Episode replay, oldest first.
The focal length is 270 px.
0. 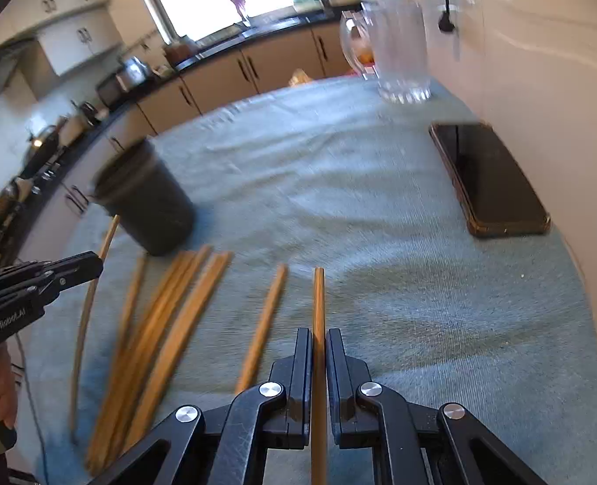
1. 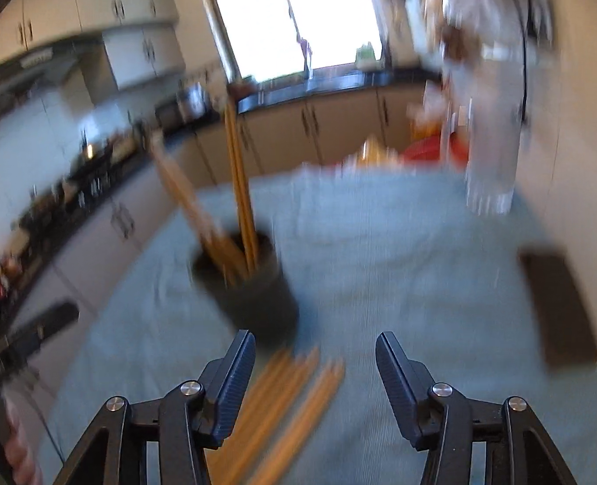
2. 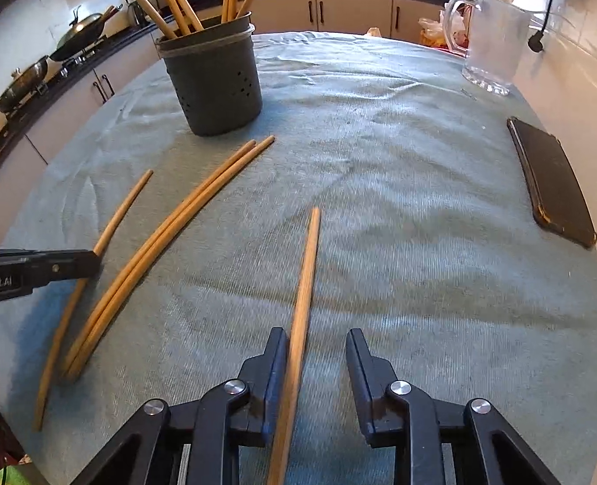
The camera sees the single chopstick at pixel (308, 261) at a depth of 5.7 in.
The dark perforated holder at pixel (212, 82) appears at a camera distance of 7.0 in.
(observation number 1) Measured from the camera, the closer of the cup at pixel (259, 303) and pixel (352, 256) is the cup at pixel (259, 303).
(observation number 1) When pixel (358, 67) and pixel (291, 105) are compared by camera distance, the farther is pixel (358, 67).
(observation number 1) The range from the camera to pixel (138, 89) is 61.1 in.
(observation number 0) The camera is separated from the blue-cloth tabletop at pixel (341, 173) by 9.9 in.
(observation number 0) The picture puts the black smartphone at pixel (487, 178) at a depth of 7.4 in.
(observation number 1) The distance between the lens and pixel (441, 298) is 9.7 in.
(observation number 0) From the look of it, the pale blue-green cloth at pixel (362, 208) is 8.5 in from the camera.
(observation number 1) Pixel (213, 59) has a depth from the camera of 64.4 in.
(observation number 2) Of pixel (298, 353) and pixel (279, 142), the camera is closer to pixel (298, 353).
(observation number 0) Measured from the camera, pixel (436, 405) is 4.4 in away.
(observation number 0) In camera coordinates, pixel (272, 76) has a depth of 48.3 in.
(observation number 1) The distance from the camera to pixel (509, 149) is 10.5 in.
